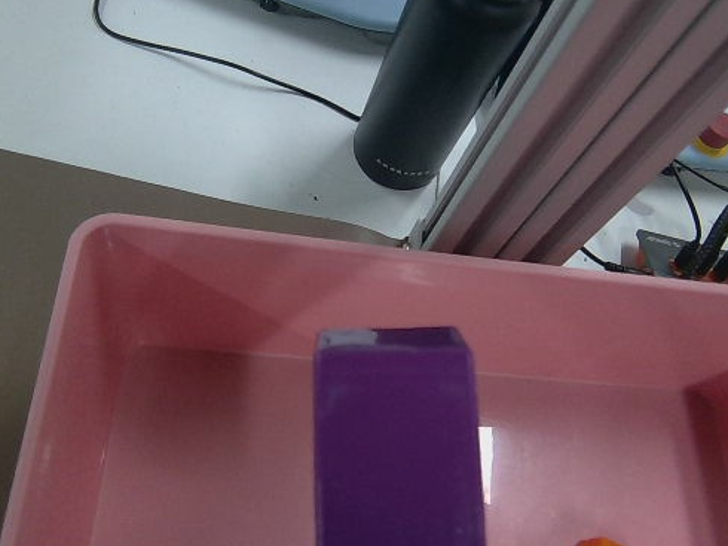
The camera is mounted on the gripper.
Is the black bottle at (449, 61) in front of the aluminium post at (612, 88), as seen from the camera? (yes/no)
No

By how much does the camera's distance to the point at (590, 421) exceed its distance to the point at (101, 524)?
6.9 cm

how far is it the point at (590, 421) to the aluminium post at (612, 88)
18.8 cm

Between the point at (379, 490) and the point at (504, 237), what's closest to the camera?
The point at (379, 490)

What depth does the camera see the point at (456, 237) at?
31.3 cm

Estimate the camera's range to the point at (599, 445).
34.6 cm

